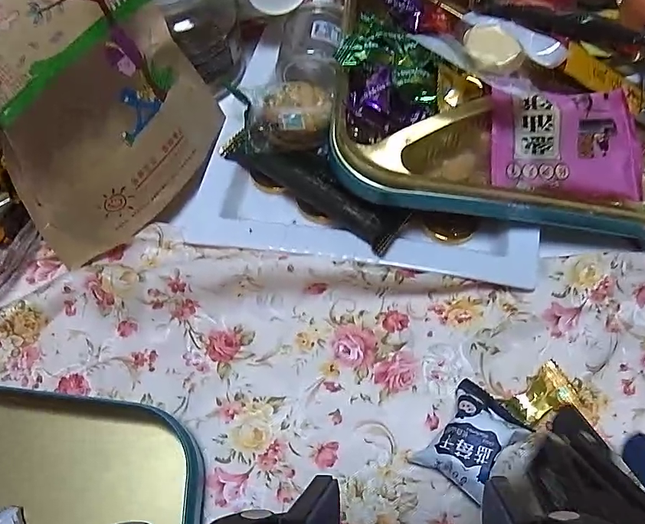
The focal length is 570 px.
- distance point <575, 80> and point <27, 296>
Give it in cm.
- 40.1cm
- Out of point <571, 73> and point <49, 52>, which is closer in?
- Point <49, 52>, by the look of it.
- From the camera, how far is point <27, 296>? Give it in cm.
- Approximately 35.9cm.
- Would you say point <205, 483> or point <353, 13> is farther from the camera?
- Looks like point <353, 13>.
